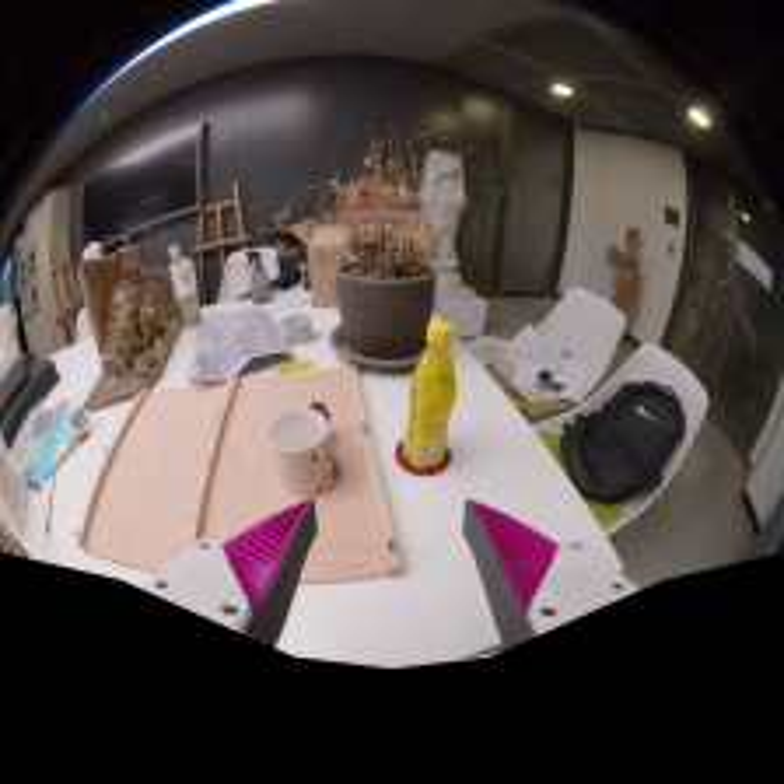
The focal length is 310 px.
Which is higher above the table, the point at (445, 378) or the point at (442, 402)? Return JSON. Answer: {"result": "point at (445, 378)"}
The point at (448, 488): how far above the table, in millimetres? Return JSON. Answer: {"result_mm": 0}
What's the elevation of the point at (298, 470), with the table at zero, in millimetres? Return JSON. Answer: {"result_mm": 61}
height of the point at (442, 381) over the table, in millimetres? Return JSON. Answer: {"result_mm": 167}
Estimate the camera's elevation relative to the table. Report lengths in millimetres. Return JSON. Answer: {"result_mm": 378}
